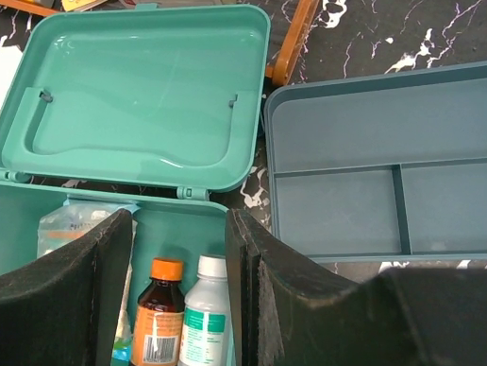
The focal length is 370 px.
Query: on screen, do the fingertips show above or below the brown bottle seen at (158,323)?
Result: Above
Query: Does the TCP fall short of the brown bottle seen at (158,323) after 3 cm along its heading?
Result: No
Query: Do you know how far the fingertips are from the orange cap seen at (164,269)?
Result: 18.9 cm
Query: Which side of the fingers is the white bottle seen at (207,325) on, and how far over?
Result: Right by 1.6 cm
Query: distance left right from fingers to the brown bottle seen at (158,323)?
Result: Left by 2.5 cm
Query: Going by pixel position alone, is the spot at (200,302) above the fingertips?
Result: No
